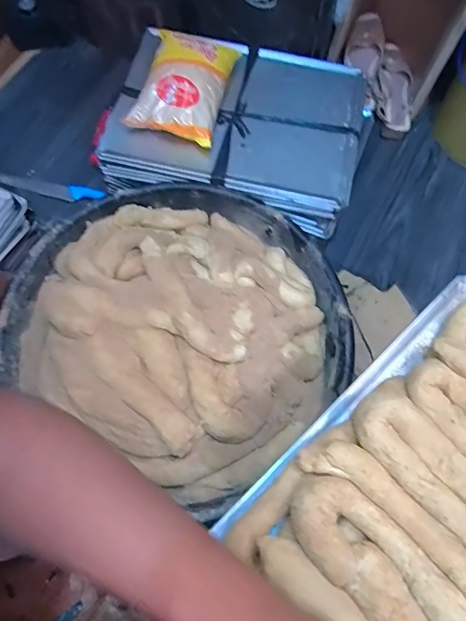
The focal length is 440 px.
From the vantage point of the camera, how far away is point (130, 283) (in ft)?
2.38

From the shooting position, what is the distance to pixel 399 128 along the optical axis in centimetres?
98.7

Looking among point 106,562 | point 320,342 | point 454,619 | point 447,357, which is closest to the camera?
point 106,562

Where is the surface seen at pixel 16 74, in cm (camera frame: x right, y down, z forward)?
(-51.7, -56.4, 104.7)

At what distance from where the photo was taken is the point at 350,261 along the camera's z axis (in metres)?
0.93

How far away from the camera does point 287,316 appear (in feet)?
2.32

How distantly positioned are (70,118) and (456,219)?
91.4 centimetres

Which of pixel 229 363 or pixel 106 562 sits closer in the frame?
pixel 106 562

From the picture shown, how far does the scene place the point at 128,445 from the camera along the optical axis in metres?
0.62

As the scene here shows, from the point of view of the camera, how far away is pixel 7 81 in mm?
1039

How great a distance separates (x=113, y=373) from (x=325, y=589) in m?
0.37

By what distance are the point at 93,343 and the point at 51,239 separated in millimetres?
209

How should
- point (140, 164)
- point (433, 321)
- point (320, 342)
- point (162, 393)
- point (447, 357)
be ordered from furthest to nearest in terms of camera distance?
point (140, 164)
point (320, 342)
point (162, 393)
point (433, 321)
point (447, 357)

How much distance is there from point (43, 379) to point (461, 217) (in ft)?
2.95

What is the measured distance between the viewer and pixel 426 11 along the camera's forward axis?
950 millimetres

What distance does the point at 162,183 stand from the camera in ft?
2.60

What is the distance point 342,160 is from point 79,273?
0.51m

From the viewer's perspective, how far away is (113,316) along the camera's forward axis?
0.67m

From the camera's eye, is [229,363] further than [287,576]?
Yes

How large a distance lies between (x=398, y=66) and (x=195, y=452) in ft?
3.19

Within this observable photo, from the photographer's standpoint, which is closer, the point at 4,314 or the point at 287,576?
the point at 287,576

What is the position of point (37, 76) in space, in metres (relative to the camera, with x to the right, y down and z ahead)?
(-0.474, -0.566, 1.060)

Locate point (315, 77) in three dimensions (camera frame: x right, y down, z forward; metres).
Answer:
(0.164, -0.463, 0.872)
